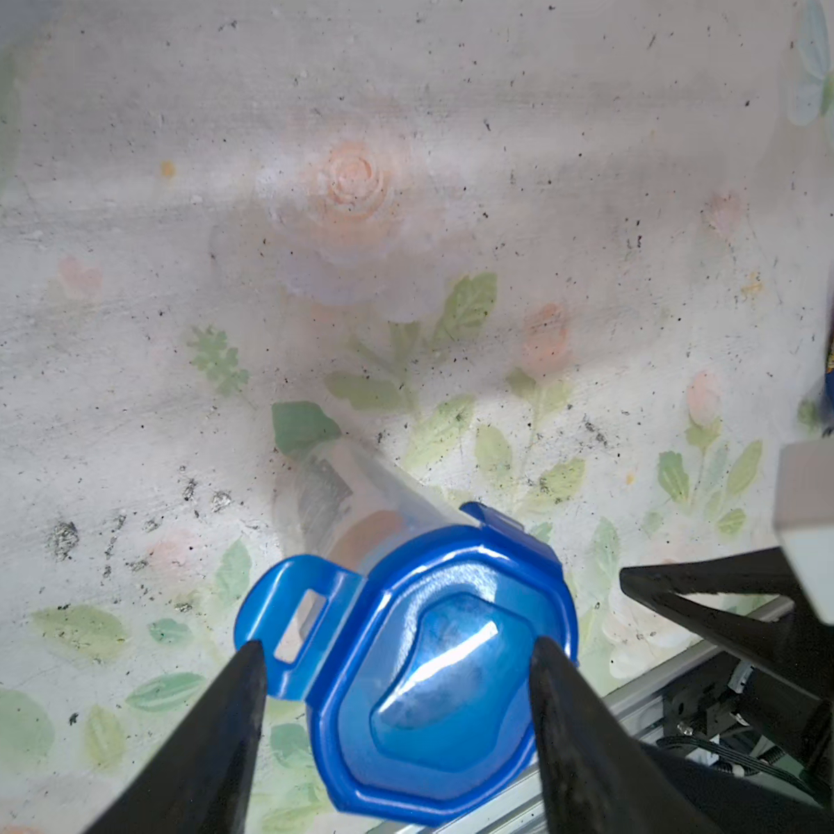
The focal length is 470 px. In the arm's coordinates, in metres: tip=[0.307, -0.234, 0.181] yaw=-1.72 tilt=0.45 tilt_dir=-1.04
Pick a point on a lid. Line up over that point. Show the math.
Lid: at (406, 670)
Where the gripper would land: (359, 578)
Offset right in the image ≈ 0.012 m
Offset up in the image ≈ -0.026 m
Image right, in the arm's axes = (cos(yaw), sin(yaw)) = (cos(-1.72), sin(-1.72)) = (-0.149, -0.989)
Image up, in the arm's axes = (-sin(yaw), cos(yaw)) = (0.989, -0.149)
Move = offset right × image right + offset up × image up = 0.012 × (-0.149, -0.989) + (-0.026) × (0.989, -0.149) = (-0.028, -0.008) m
Target = tip + move = (0.307, -0.234) + (-0.028, -0.008) = (0.279, -0.242) m
Length of the move = √((-0.028)² + (-0.008)²) = 0.029 m
Already lined up (within 0.02 m)? 0.029 ≥ 0.02, so no
